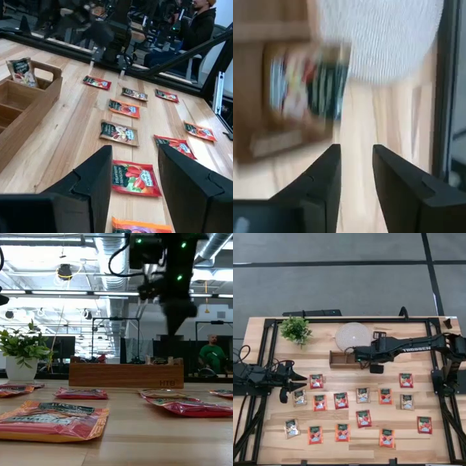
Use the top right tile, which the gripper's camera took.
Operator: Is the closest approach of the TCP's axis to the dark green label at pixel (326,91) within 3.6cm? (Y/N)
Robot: Y
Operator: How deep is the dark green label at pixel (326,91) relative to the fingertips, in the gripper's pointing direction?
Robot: 5.5cm
